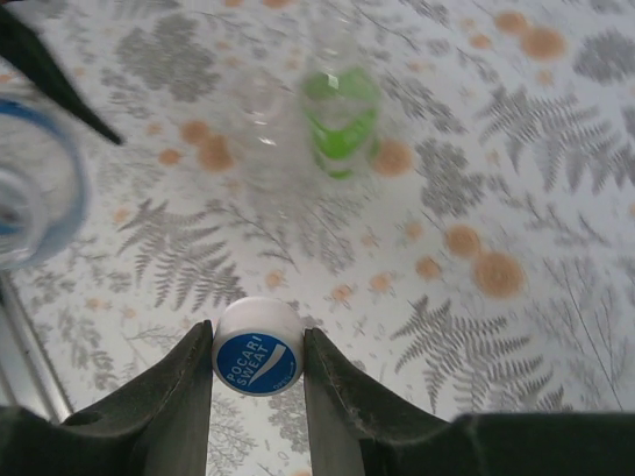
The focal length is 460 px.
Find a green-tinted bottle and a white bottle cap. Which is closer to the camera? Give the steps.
Green-tinted bottle: at (341, 116), depth ~ 34.6 cm
White bottle cap: at (257, 360), depth ~ 13.9 cm
Comparison: 13.9 < 34.6
Answer: white bottle cap
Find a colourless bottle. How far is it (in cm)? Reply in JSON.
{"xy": [263, 141], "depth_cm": 34.5}
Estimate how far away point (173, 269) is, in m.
0.444
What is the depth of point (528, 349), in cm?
36.2
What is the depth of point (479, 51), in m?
0.461
